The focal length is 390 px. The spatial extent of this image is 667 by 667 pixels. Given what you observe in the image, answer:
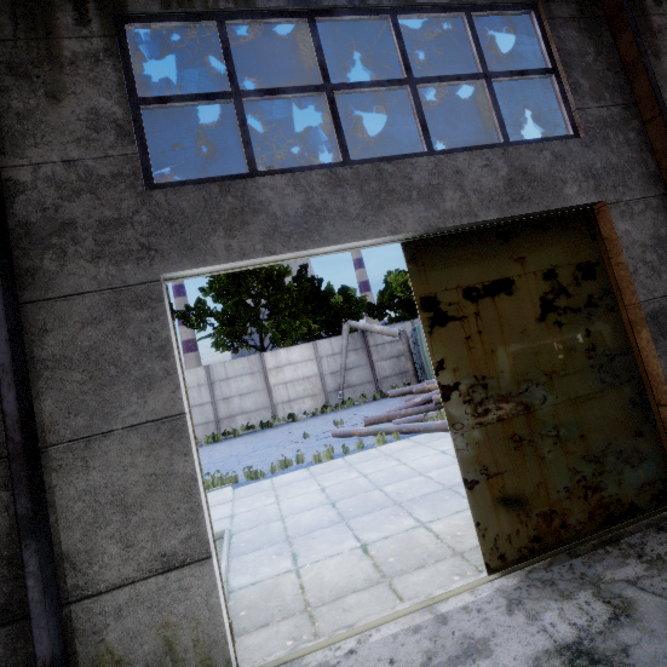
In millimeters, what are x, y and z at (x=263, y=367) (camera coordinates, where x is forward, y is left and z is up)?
(20604, 3774, -1754)

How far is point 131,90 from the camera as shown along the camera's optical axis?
395cm

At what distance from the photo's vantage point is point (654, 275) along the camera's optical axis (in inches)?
205

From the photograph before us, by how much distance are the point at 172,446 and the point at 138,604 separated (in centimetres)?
135

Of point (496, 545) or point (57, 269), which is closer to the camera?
point (57, 269)

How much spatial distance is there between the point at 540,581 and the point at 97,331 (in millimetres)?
5119

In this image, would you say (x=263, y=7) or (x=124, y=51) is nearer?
(x=124, y=51)

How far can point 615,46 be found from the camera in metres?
5.51

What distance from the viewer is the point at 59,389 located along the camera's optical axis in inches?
137

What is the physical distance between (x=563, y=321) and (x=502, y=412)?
1.46 metres

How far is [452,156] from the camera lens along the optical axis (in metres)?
4.70

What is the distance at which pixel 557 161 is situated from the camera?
5053 mm

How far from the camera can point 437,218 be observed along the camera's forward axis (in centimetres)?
456

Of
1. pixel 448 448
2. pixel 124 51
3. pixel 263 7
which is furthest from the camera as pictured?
pixel 448 448

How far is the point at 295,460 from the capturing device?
1127 cm

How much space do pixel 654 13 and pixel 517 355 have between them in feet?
18.8

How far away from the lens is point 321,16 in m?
4.56

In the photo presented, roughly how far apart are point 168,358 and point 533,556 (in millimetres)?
4546

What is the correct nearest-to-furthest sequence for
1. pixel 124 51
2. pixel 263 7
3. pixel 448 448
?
pixel 124 51 → pixel 263 7 → pixel 448 448

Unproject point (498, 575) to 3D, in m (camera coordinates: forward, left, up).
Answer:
(4.46, -1.78, -2.61)

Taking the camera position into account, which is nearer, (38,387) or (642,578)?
(38,387)

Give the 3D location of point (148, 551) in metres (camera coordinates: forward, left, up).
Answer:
(3.52, 1.67, -1.95)

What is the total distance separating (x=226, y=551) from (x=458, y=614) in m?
3.86
